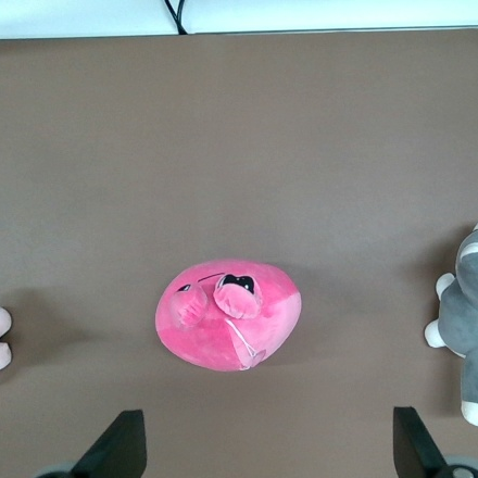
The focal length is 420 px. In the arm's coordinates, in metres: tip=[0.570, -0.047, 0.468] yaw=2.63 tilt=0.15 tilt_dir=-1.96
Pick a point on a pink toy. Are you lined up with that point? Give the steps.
Pink toy: at (227, 312)
Spot straight below the gripper: (291, 318)
Gap right in the picture ≈ -0.068 m
Gap up in the picture ≈ 0.016 m
Picture right, in the arm's axes = (cos(yaw), sin(yaw)) = (cos(2.63), sin(2.63)) = (-0.872, 0.490)
Picture up, in the arm's axes = (-sin(yaw), cos(yaw)) = (-0.490, -0.872)
Move = gap right × picture right + gap up × picture up = -0.068 × (-0.872, 0.490) + 0.016 × (-0.490, -0.872) = (0.051, -0.047) m
Goal = tip + move = (0.570, -0.047) + (0.051, -0.047) = (0.621, -0.094) m
Length of the move = √(0.051² + (-0.047)²) = 0.069 m
Lined up (within 0.02 m)? 0.069 ≥ 0.02, so no
